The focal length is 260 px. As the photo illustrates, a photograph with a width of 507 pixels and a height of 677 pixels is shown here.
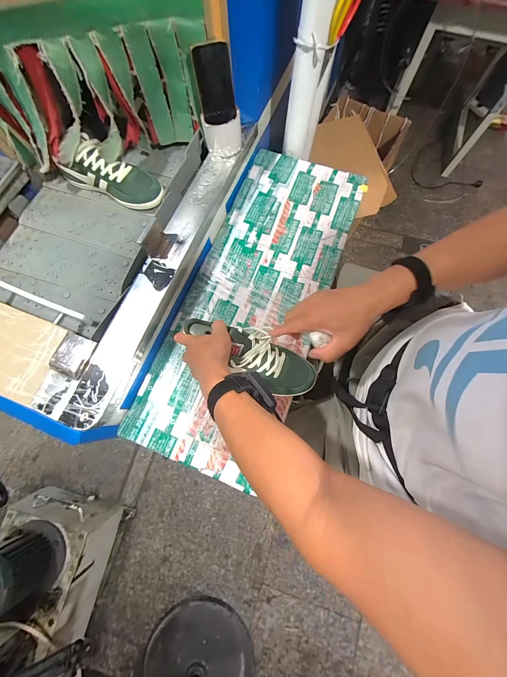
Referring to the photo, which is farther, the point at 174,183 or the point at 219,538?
the point at 219,538

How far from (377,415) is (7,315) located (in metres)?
0.747

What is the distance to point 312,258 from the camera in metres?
0.643

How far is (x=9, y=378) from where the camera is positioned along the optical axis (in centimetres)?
49.8

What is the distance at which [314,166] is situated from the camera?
2.342 ft

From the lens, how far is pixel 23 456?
118.1cm

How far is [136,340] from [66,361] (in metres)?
0.129

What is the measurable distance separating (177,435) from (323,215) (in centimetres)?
64.4

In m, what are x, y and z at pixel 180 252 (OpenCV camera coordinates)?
(-0.162, -0.190, 0.572)

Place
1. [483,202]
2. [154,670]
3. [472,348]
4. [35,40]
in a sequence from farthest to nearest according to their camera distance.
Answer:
[483,202] > [154,670] > [35,40] > [472,348]

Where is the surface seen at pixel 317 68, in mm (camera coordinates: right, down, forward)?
(142, -598, 572)

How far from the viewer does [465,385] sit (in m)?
0.228

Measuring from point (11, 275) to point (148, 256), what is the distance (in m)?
0.382

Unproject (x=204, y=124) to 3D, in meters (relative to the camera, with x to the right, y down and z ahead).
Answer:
(-0.111, -0.486, 0.586)

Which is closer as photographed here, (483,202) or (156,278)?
(156,278)

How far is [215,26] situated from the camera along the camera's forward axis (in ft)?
1.613

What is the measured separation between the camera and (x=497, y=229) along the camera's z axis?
339 millimetres

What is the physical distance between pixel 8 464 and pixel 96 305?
3.673 feet

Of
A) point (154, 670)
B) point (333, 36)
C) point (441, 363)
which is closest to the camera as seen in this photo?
point (441, 363)

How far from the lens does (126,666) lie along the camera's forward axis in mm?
982

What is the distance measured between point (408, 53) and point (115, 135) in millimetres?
1526

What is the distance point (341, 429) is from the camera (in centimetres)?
49.9

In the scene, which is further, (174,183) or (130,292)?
(174,183)
